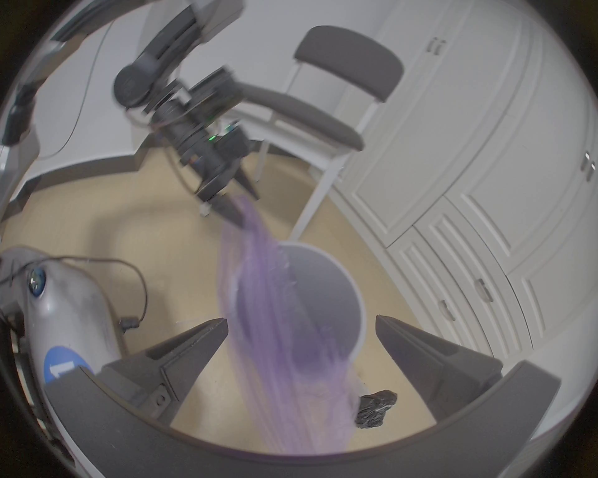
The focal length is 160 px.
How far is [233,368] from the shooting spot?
0.985 feet

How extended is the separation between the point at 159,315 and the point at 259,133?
492mm

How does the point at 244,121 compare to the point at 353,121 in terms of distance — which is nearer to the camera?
the point at 244,121

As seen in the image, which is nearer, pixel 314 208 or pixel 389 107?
pixel 314 208

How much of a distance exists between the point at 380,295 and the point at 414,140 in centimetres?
69.9

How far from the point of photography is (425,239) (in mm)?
578

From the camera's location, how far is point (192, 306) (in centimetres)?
35.2

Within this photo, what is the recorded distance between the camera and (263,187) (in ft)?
2.677

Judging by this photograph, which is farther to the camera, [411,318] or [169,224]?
[411,318]

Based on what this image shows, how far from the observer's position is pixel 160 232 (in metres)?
0.429

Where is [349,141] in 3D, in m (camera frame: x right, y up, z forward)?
(0.090, 0.177, 0.256)

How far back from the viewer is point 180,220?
19.35 inches

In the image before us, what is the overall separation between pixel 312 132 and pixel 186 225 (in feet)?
1.627

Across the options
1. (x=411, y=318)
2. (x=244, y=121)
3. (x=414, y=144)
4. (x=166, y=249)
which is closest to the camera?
(x=244, y=121)

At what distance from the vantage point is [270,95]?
9.61 inches

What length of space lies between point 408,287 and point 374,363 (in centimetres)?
41.3

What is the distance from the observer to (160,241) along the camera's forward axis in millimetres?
413

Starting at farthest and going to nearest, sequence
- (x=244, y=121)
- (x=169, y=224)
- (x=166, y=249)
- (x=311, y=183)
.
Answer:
(x=311, y=183), (x=169, y=224), (x=166, y=249), (x=244, y=121)

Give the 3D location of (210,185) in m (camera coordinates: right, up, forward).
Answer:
(-0.116, 0.070, 0.190)

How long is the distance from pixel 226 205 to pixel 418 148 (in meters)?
0.769

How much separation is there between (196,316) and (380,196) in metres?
0.868

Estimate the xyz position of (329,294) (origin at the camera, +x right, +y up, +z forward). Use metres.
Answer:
(0.066, -0.118, 0.333)

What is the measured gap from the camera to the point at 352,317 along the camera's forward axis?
27.2cm
